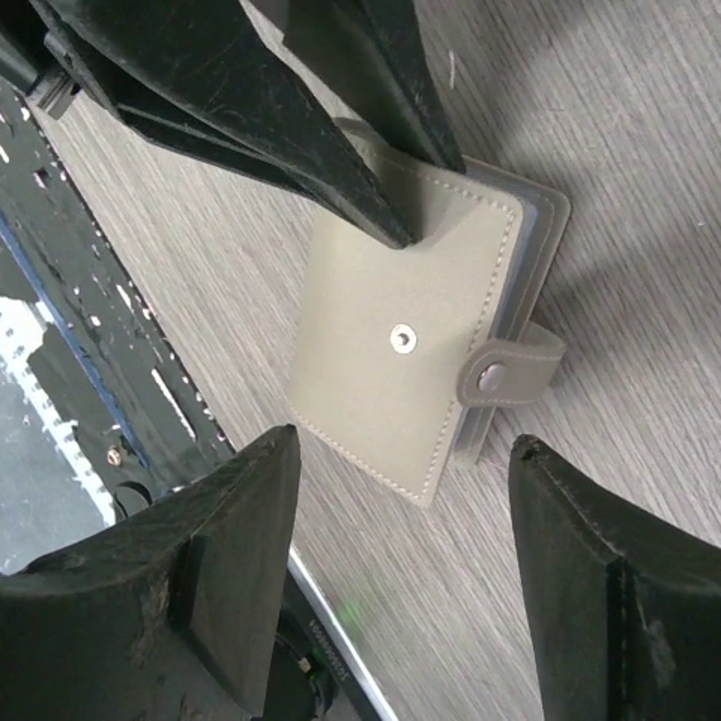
Query: How far is the strap in front of your fingers, counting only the direction they point, in cm? Tell me briefly.
Result: About 3.5 centimeters, forward only.
Query: What's the horizontal offset of the wallet from the tool tip in this view, in cm? Tell me briefly.
Result: 0.6 centimeters right.
Query: In which direction and by how much should the end effector translate sideways to align with the strap, in cm? Tell me briefly.
Result: 2.9 centimeters right, roughly.
Query: How far to go forward till I'm level with the wallet, in cm? Tell me briefly.
Result: 4.5 centimeters more.
